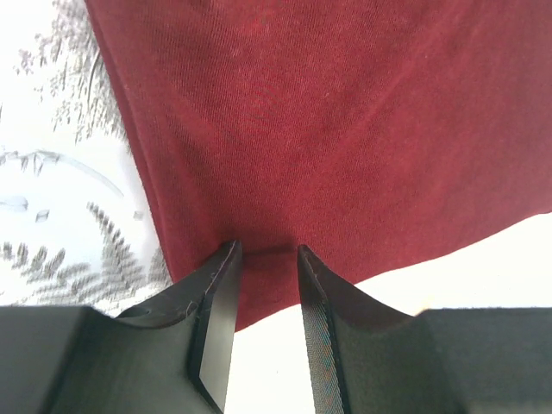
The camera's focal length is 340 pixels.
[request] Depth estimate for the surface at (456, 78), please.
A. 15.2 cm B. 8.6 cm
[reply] A
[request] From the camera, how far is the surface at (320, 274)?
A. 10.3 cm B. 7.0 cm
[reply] A
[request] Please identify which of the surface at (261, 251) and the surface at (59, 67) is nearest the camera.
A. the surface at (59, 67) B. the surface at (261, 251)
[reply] A
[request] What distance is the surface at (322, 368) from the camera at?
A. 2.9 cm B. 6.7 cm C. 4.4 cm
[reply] B
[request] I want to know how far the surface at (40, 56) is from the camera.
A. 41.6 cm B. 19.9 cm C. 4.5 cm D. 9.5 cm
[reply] D
